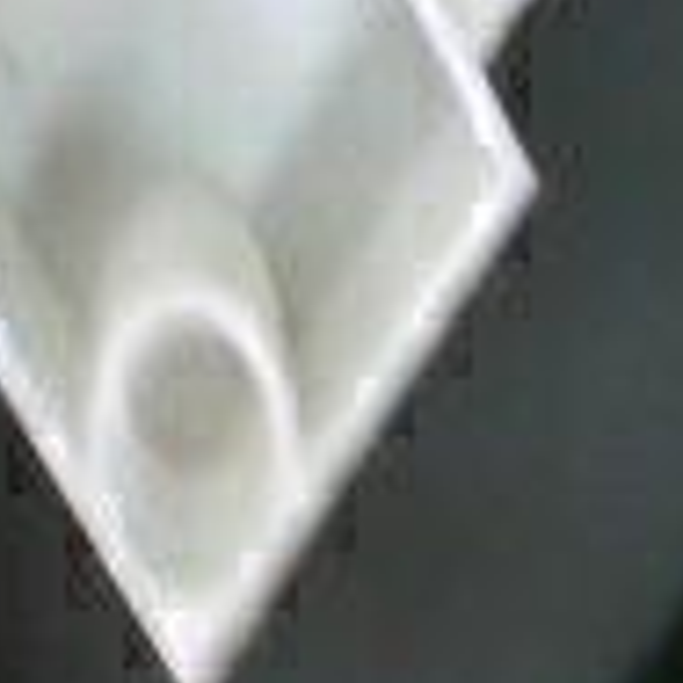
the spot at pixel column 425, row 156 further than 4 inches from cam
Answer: Yes
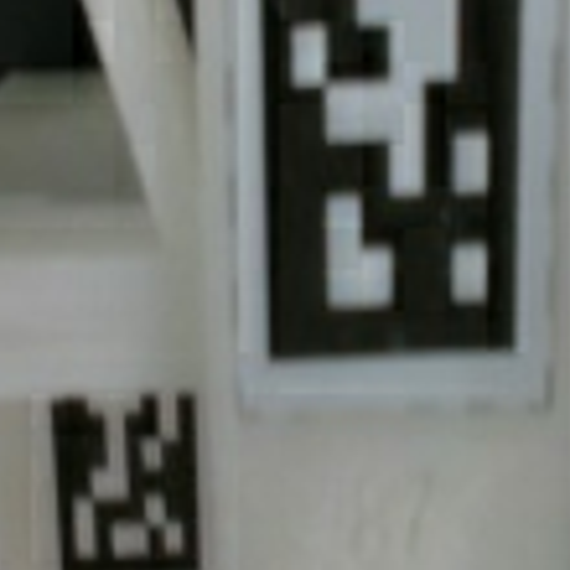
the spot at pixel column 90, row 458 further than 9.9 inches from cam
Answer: No
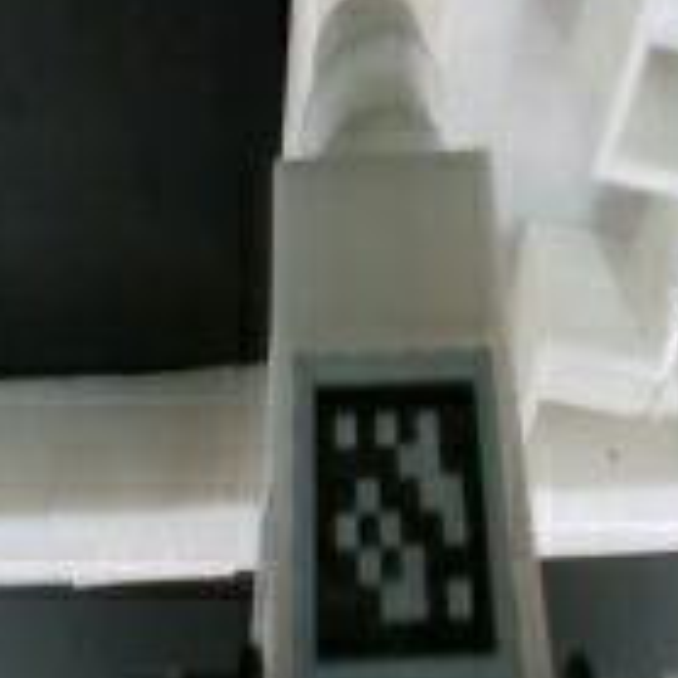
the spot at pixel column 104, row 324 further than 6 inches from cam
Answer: Yes
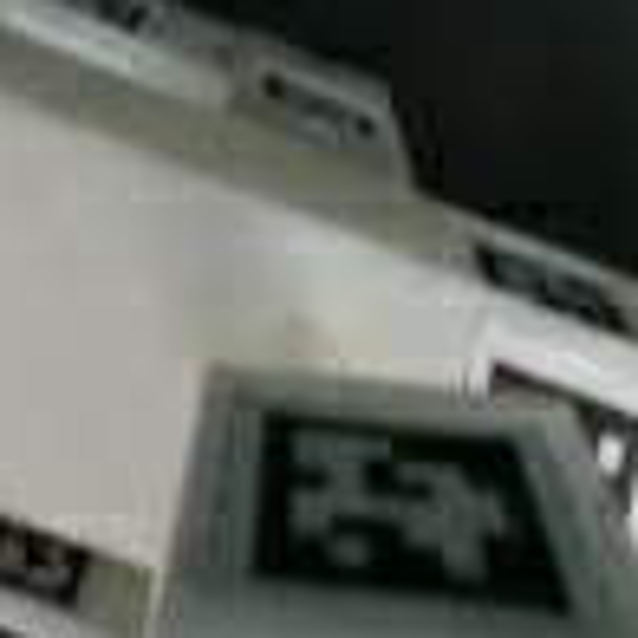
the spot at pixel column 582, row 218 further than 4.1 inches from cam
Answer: Yes
